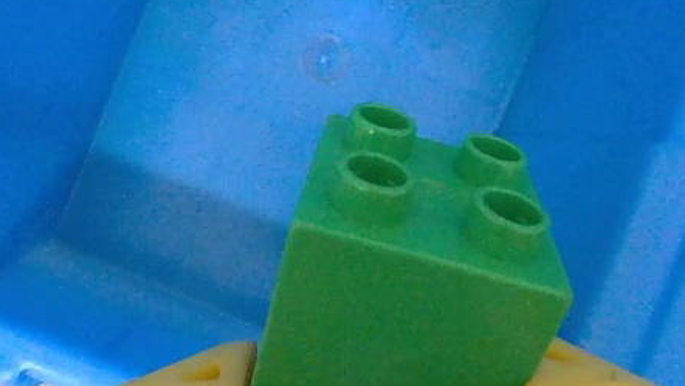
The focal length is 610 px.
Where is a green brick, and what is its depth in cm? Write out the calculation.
Position in the image: (423, 295)
Edges: (280, 272), (547, 344)
Size in pixels = sqrt((547 - 280)**2 + (344 - 272)**2) = 277 px
True size ~ 3.0 cm
Distance from the camera = focal length * true size / size in pixels = 610 * 3.0 / 277 = 6.6 cm
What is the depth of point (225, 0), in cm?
20.5
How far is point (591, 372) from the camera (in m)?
0.07
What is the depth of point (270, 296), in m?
0.21
